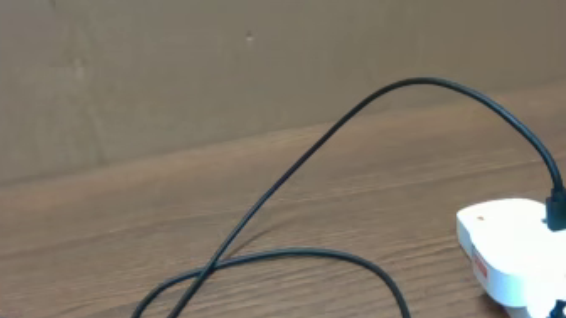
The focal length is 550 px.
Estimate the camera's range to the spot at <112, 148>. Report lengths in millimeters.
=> 636 mm.
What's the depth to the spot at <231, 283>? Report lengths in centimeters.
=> 40.4 cm.
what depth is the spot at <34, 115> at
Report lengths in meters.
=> 0.612 m.
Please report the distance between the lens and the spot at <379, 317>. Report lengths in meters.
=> 0.350 m.
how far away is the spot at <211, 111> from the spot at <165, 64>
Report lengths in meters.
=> 0.074 m.
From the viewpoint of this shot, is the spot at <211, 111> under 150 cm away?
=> Yes.
